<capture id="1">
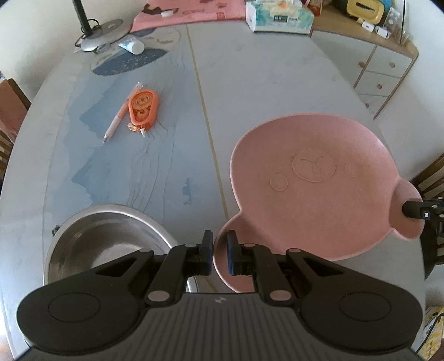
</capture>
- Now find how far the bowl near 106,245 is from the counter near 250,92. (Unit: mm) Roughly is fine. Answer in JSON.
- {"answer_mm": 317}
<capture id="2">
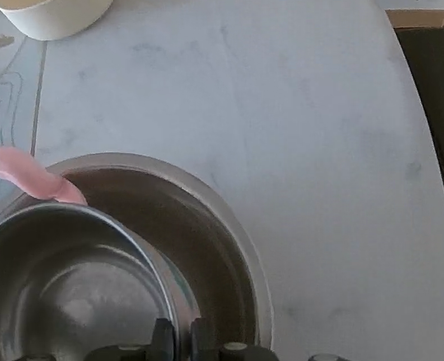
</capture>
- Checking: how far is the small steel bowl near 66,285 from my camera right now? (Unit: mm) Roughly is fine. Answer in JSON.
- {"answer_mm": 183}
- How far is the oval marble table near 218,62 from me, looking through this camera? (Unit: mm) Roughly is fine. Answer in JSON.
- {"answer_mm": 318}
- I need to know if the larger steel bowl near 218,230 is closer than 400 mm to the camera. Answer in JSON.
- {"answer": true}
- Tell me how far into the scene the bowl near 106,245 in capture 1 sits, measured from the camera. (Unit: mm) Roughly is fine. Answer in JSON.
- {"answer_mm": 215}
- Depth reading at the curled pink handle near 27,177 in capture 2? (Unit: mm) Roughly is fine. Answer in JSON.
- {"answer_mm": 174}
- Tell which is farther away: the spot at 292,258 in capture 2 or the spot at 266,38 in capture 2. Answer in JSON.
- {"answer": "spot at 266,38 in capture 2"}
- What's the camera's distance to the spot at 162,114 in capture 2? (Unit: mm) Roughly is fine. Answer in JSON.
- {"answer_mm": 305}
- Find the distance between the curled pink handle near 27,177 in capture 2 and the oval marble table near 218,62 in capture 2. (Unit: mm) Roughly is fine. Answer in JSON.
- {"answer_mm": 190}
